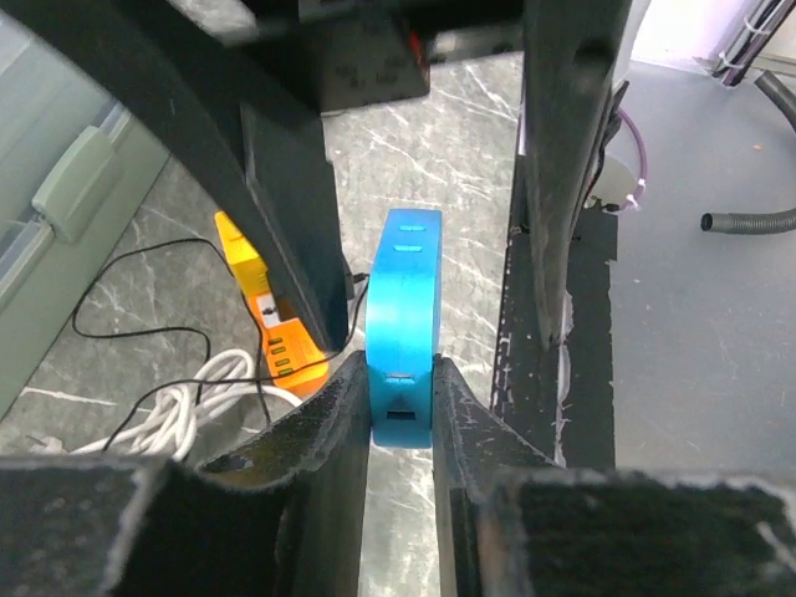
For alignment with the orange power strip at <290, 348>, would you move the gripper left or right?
left
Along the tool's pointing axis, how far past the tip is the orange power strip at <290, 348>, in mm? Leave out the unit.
189
